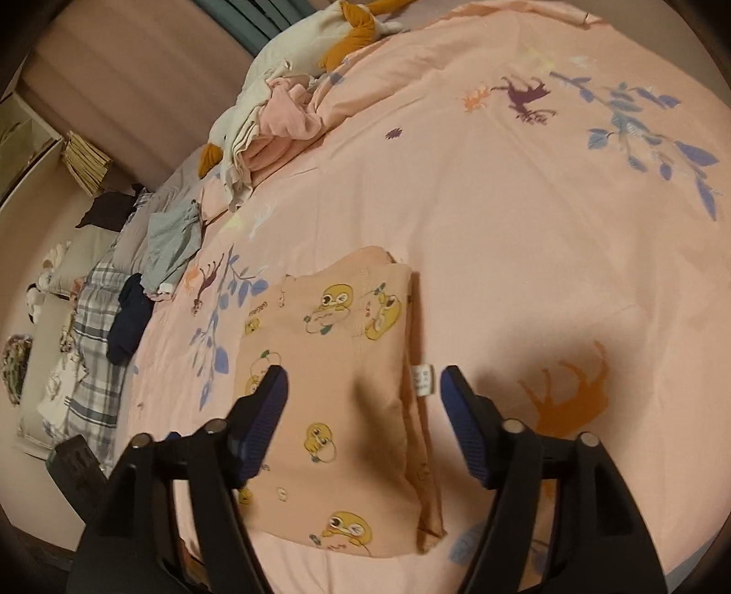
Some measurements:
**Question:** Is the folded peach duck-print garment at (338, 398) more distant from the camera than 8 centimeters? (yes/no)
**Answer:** yes

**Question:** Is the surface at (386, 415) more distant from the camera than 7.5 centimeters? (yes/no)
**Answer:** yes

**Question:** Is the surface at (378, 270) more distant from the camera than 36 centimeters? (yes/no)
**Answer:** no

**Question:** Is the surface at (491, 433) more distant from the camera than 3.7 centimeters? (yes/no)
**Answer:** yes

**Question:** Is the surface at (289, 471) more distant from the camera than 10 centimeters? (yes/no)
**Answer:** yes

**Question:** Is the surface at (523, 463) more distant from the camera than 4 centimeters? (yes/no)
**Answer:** yes

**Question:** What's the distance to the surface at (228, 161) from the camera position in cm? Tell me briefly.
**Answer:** Roughly 47.7 centimeters.

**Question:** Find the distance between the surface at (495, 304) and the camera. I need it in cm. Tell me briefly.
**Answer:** 16.9 centimeters, roughly.

